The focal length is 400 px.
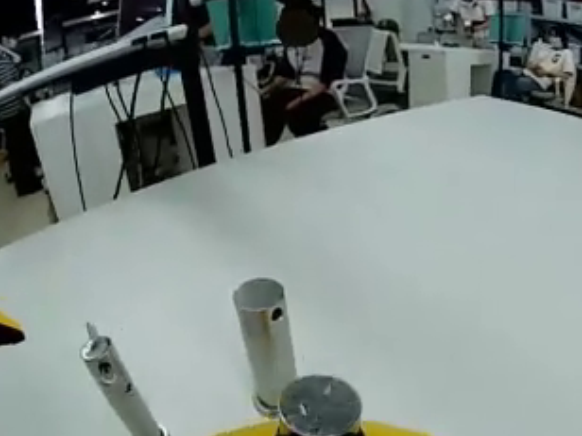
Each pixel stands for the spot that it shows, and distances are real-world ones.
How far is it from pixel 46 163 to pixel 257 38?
1097 mm

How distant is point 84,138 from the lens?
1643mm

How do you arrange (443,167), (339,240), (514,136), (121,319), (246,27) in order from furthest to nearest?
1. (246,27)
2. (514,136)
3. (443,167)
4. (339,240)
5. (121,319)

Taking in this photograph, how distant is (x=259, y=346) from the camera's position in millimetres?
152

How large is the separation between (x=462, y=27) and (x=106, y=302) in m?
4.59

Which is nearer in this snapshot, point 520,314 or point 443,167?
point 520,314

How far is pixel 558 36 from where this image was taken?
3.34 meters

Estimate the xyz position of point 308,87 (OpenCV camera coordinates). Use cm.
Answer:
(10.3, -76.4, 225.7)

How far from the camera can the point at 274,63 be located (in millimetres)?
2216

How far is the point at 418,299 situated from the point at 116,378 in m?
0.18

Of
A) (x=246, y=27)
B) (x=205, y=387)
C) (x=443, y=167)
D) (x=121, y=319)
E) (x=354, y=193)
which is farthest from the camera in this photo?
(x=246, y=27)

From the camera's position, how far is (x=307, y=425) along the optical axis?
0.291 feet

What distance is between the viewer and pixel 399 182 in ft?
1.34

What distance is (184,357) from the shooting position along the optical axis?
0.21 m

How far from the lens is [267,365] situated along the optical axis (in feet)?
0.51

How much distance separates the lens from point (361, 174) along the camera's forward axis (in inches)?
17.07

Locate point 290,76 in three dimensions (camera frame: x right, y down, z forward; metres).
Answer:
(-0.006, -0.829, 2.238)

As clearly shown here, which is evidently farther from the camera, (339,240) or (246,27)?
(246,27)

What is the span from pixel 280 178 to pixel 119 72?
0.29 metres

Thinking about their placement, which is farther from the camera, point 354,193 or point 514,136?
point 514,136

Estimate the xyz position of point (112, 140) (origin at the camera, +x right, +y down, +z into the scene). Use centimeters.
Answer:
(-83.0, -37.3, 171.8)

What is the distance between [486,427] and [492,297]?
3.94 inches

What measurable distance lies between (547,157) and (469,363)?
411 millimetres
